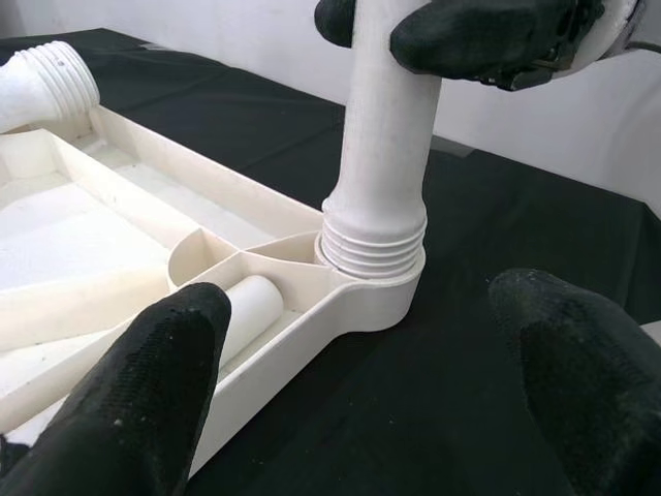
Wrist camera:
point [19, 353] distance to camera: 21.2 cm
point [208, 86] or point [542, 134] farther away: point [208, 86]
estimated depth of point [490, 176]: 41.2 cm
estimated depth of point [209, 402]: 8.5 cm
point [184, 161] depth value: 34.3 cm
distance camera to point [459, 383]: 22.6 cm
